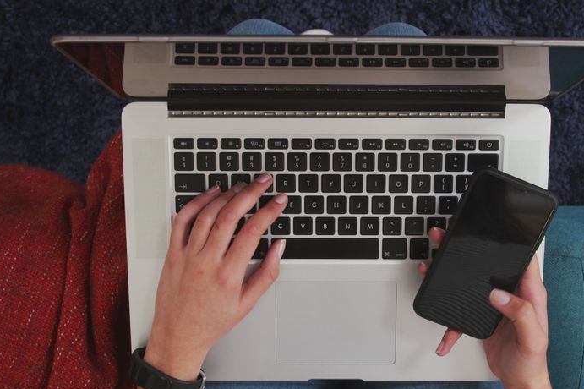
**What depth would a depth sensor at the camera report for pixel (352, 348) in m?**
Looks like 0.590 m.

**What depth would a depth sensor at the camera report for the black smartphone at (484, 250) in m?**
Looks like 0.543 m.

**What depth would a depth sensor at the camera report for the laptop at (335, 177) in m?**
Looks like 0.553 m.

**What depth would a depth sensor at the camera report for the spacebar key at (331, 249) in m?**
Looks like 0.562 m.

**What depth would a depth sensor at the camera report for pixel (388, 364) in m?**
Looks like 0.594 m.

**What depth would a depth sensor at the camera report for the laptop keyboard at (342, 188) in m?**
Looks like 0.554 m.

